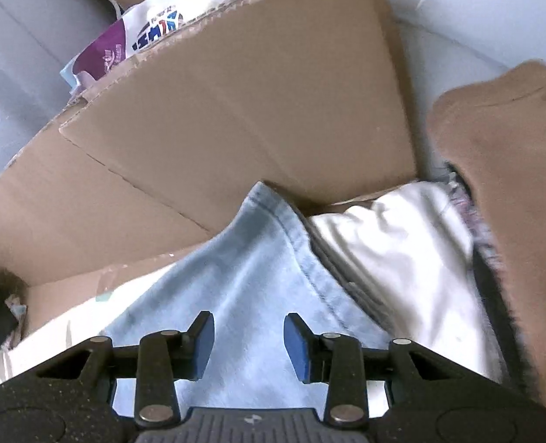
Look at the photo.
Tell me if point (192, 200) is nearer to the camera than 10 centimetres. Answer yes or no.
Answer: no
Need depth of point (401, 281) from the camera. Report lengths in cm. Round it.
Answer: 22 centimetres
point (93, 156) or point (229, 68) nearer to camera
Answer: point (229, 68)
